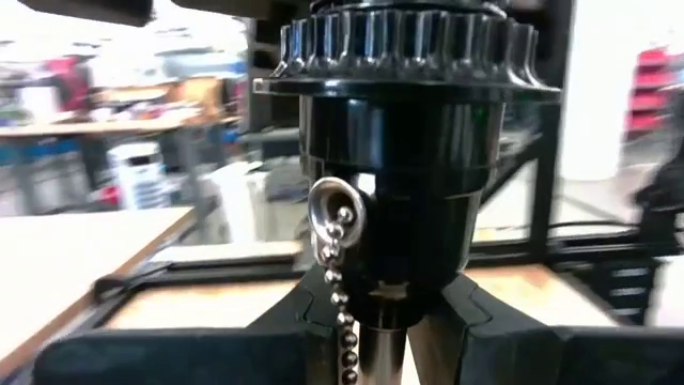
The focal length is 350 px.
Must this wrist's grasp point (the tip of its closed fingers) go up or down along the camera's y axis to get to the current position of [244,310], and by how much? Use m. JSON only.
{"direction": "down", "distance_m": 0.162}

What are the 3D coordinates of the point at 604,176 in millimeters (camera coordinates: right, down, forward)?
(2692, -188, 3552)

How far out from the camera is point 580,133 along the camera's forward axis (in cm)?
353.4

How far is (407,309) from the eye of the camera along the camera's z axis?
75 millimetres

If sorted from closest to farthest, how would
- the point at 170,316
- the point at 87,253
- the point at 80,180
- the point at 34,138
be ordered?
the point at 170,316 → the point at 87,253 → the point at 34,138 → the point at 80,180

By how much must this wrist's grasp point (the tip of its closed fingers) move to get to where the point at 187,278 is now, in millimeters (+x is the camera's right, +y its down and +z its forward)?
(-293, 131, 509)

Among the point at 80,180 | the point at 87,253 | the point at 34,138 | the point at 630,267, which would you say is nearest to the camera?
the point at 630,267

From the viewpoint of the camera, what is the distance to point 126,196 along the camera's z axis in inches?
60.83

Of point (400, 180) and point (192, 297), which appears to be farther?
point (192, 297)

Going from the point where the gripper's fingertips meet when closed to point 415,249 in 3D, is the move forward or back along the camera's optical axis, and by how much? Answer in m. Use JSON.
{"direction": "back", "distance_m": 0.042}

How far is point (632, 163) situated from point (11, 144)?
578.5 centimetres

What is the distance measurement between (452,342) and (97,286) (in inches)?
27.04

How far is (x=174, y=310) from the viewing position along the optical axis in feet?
1.81

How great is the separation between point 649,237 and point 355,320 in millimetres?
816

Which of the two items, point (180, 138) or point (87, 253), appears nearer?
point (87, 253)

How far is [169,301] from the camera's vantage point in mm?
580

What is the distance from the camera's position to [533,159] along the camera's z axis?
0.59 metres

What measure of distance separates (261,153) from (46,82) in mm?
2508

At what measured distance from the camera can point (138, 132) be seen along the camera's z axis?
2.31 m

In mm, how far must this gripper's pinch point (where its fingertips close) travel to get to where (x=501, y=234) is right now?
713

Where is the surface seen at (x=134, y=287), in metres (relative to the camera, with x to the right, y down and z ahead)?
(-0.365, 0.159, 0.593)

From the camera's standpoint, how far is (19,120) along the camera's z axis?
231.3 cm

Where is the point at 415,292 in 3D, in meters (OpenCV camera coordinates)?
(0.015, 0.020, 0.072)

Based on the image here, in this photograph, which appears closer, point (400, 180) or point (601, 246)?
point (400, 180)

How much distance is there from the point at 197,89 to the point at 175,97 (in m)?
0.16

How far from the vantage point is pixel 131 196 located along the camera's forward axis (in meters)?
1.55

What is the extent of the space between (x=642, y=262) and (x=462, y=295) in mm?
777
